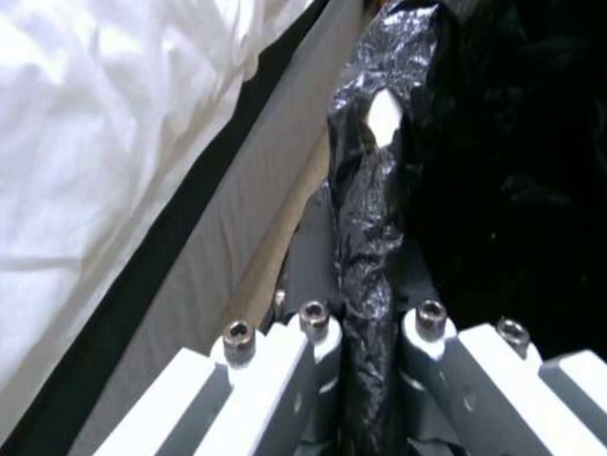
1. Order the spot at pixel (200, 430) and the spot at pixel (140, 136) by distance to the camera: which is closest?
the spot at pixel (200, 430)
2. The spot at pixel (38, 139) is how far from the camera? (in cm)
26.1 cm
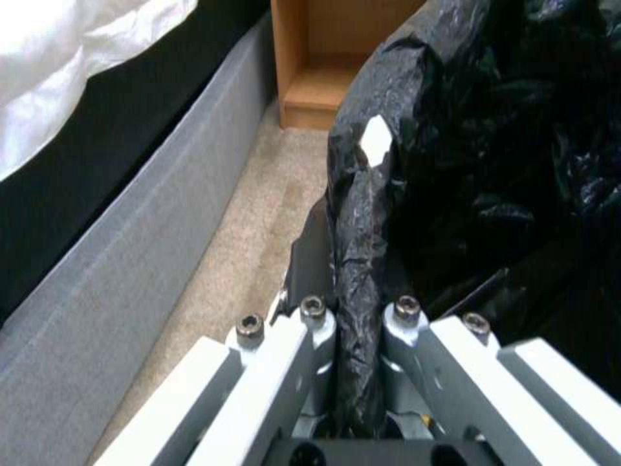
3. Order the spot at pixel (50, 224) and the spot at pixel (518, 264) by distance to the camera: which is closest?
the spot at pixel (518, 264)
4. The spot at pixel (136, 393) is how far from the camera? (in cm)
48.5 cm
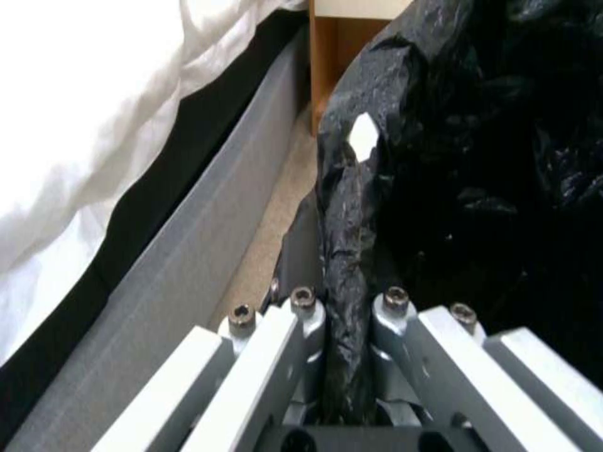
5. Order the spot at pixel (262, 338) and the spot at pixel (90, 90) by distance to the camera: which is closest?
the spot at pixel (262, 338)
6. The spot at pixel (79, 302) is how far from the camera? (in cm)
36.4 cm
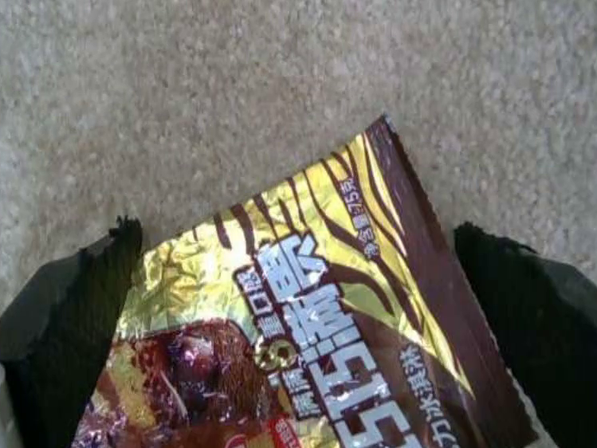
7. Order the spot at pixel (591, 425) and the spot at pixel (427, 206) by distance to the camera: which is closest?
the spot at pixel (591, 425)
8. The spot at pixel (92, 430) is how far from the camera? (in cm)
10.8 cm
